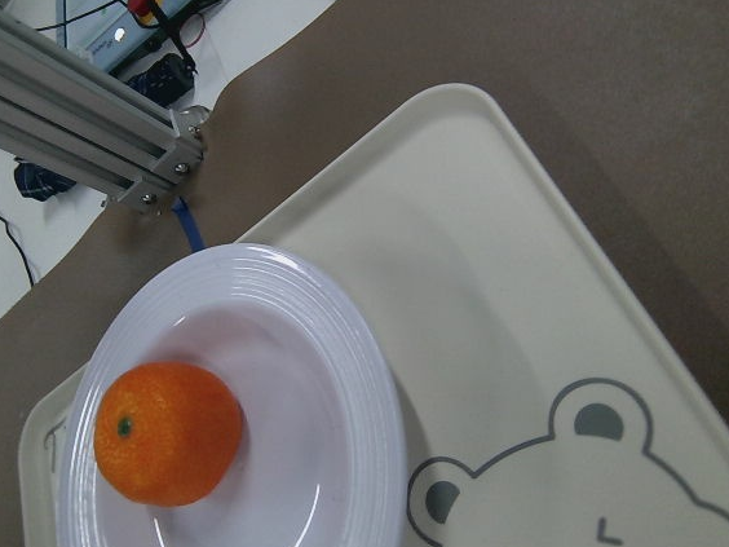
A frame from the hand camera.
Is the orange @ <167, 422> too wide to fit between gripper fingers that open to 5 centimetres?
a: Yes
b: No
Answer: a
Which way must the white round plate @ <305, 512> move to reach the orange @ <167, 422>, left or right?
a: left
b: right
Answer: a
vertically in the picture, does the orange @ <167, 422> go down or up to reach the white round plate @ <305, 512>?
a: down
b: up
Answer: a
